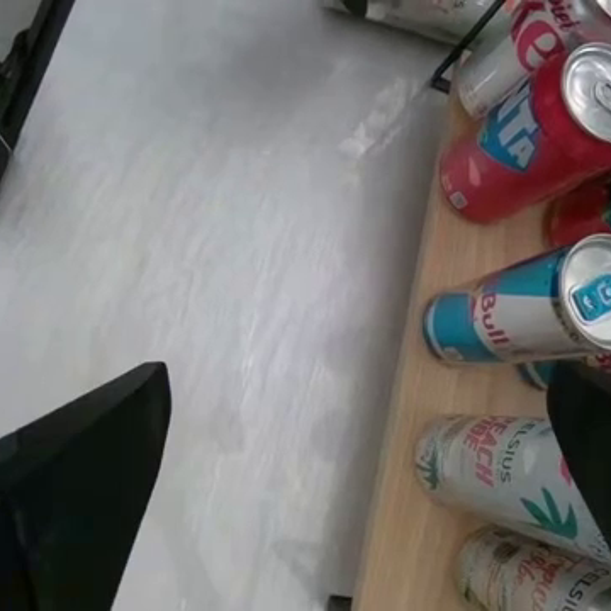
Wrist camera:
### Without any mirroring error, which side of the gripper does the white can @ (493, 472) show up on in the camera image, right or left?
right

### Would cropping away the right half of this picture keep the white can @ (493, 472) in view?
no

